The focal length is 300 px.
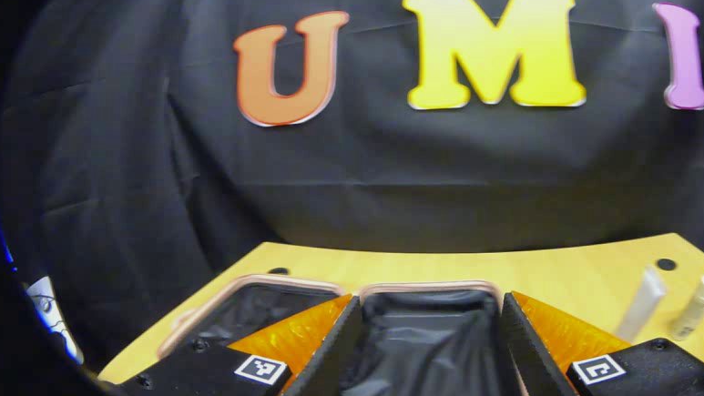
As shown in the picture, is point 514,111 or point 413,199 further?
point 413,199

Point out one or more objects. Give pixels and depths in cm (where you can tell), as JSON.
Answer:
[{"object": "white tube", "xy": [643, 302]}, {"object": "wooden table", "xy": [568, 271], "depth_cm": 42.7}, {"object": "suitcase", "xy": [428, 363], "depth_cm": 29.9}]

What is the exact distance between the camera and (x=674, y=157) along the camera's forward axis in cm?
33.2

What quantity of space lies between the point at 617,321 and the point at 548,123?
42.4cm

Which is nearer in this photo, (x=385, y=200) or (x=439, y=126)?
(x=439, y=126)

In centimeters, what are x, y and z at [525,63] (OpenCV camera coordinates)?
(30.1, -28.5, 41.0)

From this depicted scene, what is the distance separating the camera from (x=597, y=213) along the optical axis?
0.46m

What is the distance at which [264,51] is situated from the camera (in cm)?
61.8

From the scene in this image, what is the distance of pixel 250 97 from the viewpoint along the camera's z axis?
663 mm

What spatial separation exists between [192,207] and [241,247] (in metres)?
0.20

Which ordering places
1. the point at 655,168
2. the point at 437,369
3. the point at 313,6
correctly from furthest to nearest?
the point at 313,6 > the point at 655,168 > the point at 437,369

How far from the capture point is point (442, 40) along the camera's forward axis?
45.7cm

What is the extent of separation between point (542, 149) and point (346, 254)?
489 millimetres

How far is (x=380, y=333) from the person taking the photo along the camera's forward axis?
0.37 meters

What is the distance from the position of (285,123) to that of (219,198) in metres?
0.34

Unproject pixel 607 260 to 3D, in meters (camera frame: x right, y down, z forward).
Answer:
(0.499, 0.163, 0.408)

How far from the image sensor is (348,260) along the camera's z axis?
632 mm

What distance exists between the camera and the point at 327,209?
2.218 feet
